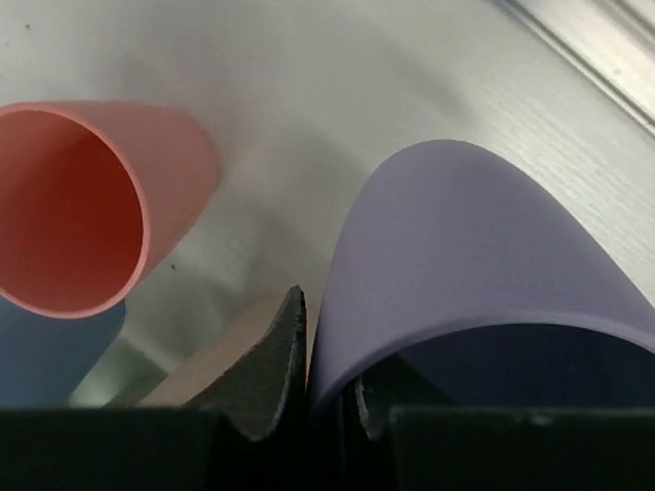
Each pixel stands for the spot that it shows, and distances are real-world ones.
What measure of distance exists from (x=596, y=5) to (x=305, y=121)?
142mm

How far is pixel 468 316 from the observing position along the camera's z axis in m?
0.087

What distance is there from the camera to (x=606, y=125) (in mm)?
257

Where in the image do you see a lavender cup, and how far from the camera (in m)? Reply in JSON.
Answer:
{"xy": [508, 267], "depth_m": 0.097}

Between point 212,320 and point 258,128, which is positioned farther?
point 212,320

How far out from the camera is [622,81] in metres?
0.250

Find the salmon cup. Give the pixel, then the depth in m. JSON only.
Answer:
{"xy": [78, 200], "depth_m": 0.260}

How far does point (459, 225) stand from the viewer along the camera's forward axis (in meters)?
0.114

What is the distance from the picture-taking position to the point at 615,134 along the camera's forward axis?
257 mm

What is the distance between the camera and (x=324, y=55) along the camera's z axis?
0.872ft

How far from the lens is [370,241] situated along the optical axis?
125 millimetres

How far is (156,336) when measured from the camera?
0.330m

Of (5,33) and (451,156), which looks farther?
(5,33)

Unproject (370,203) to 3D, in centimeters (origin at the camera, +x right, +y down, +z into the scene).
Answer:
(1.1, -1.1, 14.5)

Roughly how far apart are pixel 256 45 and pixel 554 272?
0.214m

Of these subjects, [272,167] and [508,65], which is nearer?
[508,65]

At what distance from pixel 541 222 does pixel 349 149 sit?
6.73 inches

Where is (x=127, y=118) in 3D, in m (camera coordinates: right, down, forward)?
(-0.074, -0.047, 0.208)

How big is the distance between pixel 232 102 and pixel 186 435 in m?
0.263
